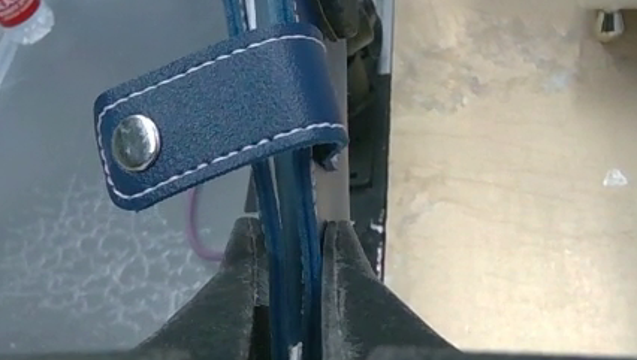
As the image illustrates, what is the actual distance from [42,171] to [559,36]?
54.9 cm

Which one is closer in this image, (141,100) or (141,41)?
(141,100)

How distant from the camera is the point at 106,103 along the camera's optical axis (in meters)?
0.11

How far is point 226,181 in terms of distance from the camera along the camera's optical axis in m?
0.61

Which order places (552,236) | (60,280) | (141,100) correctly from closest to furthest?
(141,100)
(552,236)
(60,280)

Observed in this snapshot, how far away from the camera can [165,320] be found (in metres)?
0.55

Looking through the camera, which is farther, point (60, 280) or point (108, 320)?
point (60, 280)

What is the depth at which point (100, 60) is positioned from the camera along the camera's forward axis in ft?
2.58

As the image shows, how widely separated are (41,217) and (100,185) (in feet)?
0.23

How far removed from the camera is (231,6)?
132 mm

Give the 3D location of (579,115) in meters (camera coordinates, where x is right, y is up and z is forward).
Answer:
(0.217, 0.054, 0.544)

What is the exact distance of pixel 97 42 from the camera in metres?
0.81

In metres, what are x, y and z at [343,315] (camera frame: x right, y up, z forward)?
(0.003, -0.018, 0.089)

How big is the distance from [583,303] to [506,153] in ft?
0.47

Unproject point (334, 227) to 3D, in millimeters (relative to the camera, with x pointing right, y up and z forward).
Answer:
(3, -10, 132)

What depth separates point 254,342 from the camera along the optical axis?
0.268 feet

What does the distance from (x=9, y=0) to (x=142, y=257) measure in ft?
1.37

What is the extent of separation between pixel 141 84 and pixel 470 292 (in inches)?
16.49

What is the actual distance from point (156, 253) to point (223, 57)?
1.669 ft

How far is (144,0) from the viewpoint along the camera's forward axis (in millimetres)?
832

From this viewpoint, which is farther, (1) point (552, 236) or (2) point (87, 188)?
(2) point (87, 188)

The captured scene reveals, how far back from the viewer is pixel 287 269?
114 mm

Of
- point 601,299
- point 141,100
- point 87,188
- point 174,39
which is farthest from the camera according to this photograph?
point 174,39
